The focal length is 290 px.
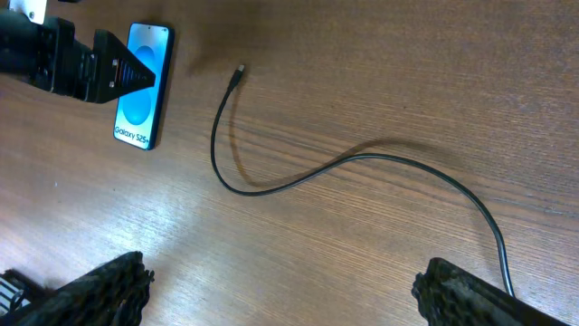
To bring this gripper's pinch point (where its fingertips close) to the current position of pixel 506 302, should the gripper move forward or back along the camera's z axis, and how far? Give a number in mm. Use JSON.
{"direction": "back", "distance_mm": 32}

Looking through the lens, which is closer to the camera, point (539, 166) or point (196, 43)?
point (539, 166)

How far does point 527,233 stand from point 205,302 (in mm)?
341

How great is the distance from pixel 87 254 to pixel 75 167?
137 mm

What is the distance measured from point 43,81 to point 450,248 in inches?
15.43

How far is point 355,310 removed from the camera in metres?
0.288

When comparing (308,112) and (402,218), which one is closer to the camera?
(402,218)

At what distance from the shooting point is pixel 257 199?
32.7 cm

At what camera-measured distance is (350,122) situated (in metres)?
0.284

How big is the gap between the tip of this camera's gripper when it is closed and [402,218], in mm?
204

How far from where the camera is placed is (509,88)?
233mm

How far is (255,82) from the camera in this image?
0.324 m

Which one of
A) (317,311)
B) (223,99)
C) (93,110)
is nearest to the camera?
(317,311)

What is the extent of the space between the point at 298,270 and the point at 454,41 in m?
0.261

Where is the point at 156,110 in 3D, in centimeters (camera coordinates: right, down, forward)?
(-16.7, -6.6, 37.6)

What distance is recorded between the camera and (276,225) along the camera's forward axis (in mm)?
319

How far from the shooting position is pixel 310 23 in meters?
0.298

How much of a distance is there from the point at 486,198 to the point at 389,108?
111mm

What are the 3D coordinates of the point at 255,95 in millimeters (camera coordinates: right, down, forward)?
(-35, -73, 325)

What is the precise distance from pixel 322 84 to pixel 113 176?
32.8 centimetres

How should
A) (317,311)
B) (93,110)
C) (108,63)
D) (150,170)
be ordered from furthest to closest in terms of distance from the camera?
(93,110), (150,170), (317,311), (108,63)

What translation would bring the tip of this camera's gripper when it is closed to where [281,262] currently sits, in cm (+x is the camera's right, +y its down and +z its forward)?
(-0.5, 7.4, 22.3)

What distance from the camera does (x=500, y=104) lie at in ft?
0.774

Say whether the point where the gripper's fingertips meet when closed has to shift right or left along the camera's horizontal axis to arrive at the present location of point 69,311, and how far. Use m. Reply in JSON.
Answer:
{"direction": "left", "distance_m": 0.047}

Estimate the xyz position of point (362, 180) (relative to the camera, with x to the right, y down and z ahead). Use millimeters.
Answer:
(72, 18, 281)

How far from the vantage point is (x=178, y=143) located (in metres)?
0.371
